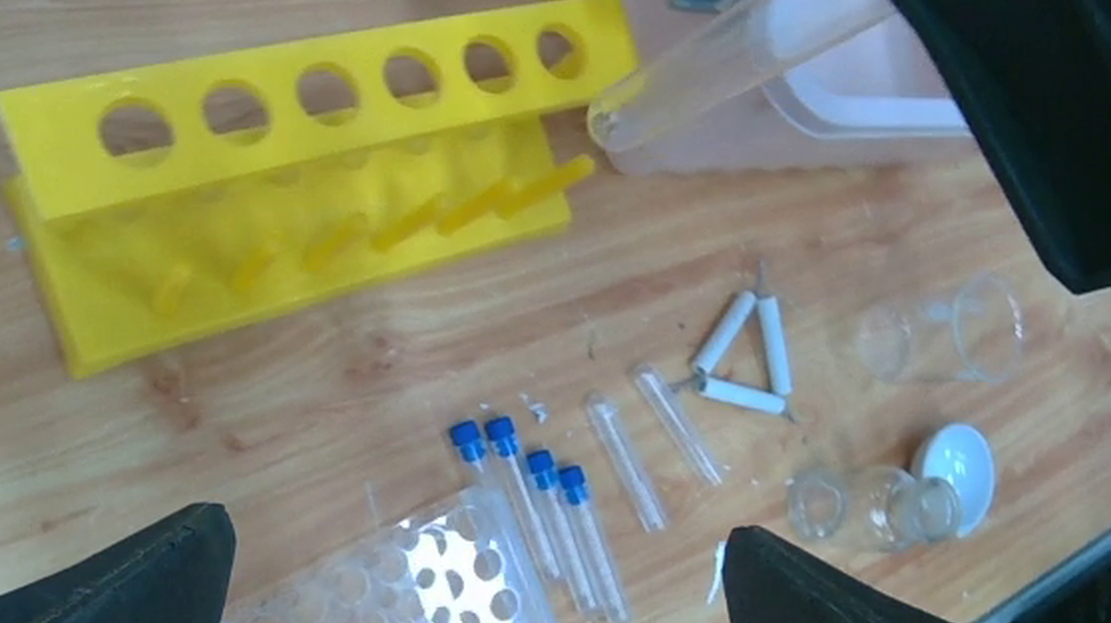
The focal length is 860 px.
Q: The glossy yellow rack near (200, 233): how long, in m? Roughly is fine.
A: 0.23
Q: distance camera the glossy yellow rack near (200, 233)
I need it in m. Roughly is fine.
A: 0.34
